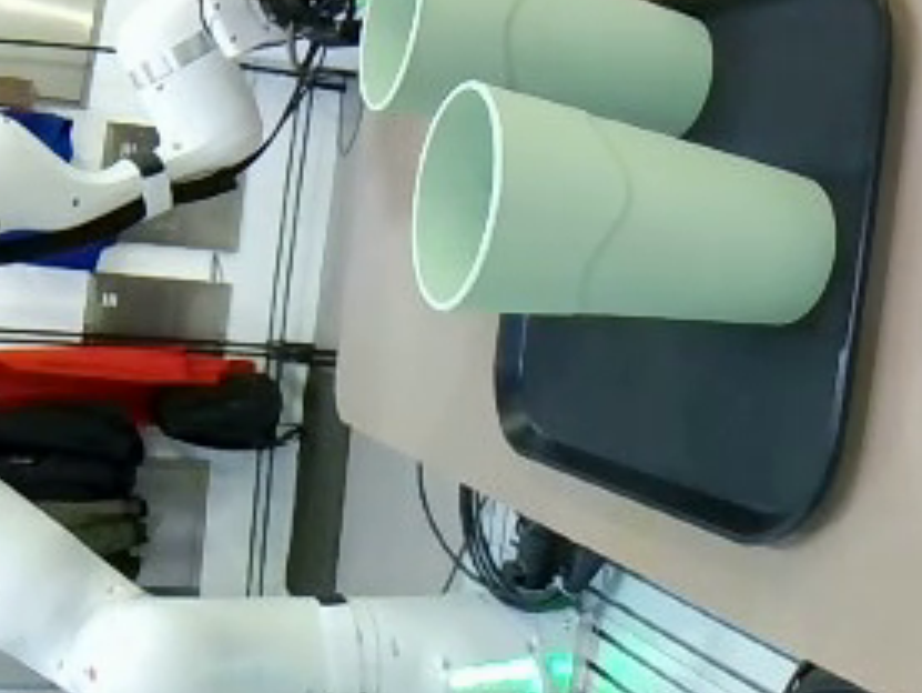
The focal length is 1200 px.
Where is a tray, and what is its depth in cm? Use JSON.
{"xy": [710, 424], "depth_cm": 56.8}
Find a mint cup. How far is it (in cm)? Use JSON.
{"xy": [547, 208], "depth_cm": 41.4}
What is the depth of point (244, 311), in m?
4.266
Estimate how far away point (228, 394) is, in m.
4.047
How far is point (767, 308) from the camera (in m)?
0.491
